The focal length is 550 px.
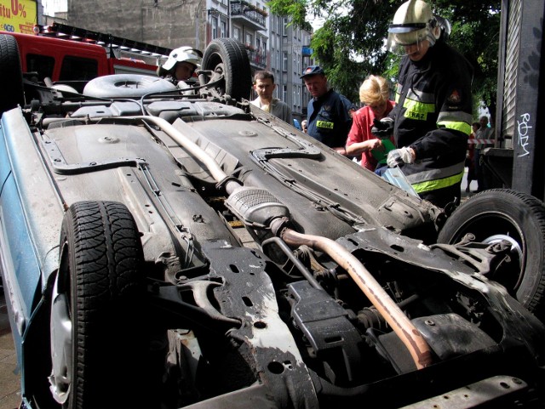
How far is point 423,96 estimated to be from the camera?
374 centimetres

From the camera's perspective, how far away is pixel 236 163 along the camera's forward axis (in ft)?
12.0

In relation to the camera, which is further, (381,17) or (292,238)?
(381,17)

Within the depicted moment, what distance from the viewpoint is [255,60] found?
144 ft

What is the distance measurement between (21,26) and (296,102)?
3561 centimetres

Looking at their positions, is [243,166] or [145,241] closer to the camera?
[145,241]

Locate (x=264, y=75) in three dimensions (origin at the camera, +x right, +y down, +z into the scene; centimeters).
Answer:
(-9, -138, 588)

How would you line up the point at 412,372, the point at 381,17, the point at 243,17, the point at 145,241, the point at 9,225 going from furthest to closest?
the point at 243,17, the point at 381,17, the point at 9,225, the point at 145,241, the point at 412,372

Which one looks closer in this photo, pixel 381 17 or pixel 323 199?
pixel 323 199

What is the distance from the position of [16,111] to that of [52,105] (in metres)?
0.36

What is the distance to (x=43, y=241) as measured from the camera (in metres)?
2.62

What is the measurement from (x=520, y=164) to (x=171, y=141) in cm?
291

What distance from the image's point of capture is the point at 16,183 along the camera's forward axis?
3.20 metres

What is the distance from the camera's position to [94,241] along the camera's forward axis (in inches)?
79.3

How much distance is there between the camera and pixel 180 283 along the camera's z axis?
90.7 inches

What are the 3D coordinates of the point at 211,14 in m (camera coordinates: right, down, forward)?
(-3.87, -12.06, 35.00)

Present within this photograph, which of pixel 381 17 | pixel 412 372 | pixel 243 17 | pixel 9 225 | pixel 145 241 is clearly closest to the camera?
pixel 412 372

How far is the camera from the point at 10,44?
419 centimetres

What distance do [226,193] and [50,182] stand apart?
1036 mm

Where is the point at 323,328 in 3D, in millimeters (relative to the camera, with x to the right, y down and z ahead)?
(185, 455, 2016)

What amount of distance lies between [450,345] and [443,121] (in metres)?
1.97

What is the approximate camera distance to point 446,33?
12.6ft

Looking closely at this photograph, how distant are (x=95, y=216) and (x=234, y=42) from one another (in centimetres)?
365
